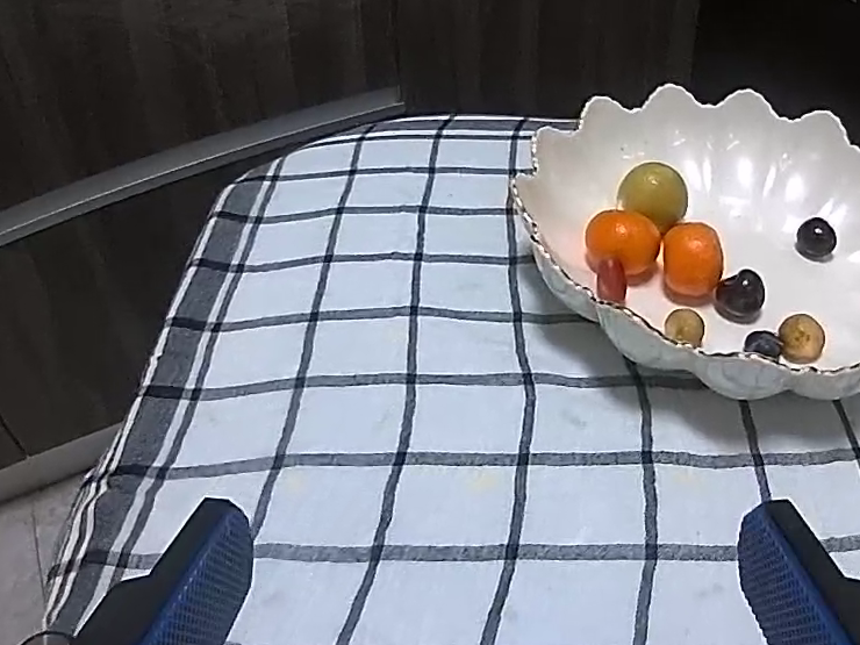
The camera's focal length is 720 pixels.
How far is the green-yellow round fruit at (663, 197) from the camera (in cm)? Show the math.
Actual size ≈ 4.7 cm
Opposite edges: (625, 177), (687, 210)
Size in the image = sqrt((687 - 625)^2 + (210 - 177)^2) = 70 px
Distance = focal length * actual size / size in the image = 720 * 4.7 / 70 = 48.3 cm
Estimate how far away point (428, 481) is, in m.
0.338
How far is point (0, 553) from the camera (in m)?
0.777
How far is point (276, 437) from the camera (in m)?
0.353
